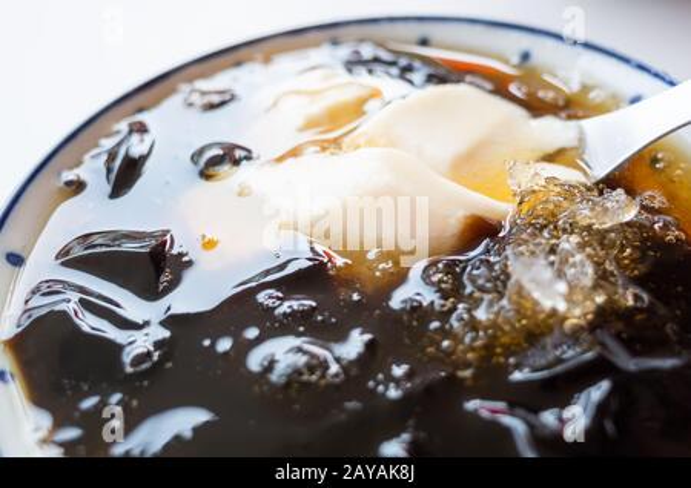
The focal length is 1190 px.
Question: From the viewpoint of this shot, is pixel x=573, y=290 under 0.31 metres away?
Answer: yes

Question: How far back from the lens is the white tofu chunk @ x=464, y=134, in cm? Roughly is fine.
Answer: Depth: 22 centimetres.

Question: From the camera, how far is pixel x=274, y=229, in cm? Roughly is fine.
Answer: About 20 centimetres.

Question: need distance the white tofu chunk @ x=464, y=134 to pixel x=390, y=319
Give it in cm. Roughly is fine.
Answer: It's about 4 centimetres.

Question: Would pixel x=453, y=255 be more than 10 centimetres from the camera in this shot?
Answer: yes

